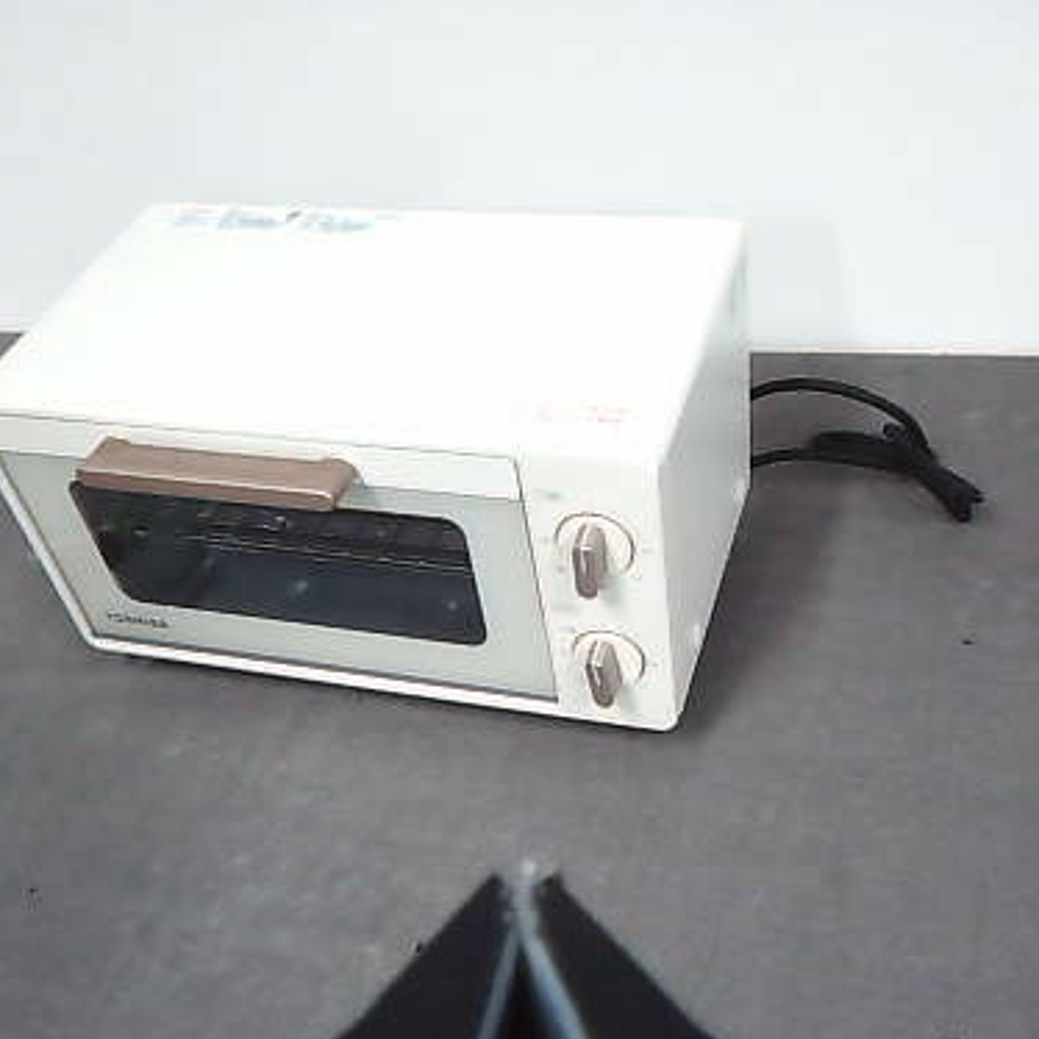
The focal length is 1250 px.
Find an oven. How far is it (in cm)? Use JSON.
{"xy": [426, 334], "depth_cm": 61.6}
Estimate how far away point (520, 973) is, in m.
0.109
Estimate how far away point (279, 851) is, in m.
0.663
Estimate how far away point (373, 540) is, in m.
0.618
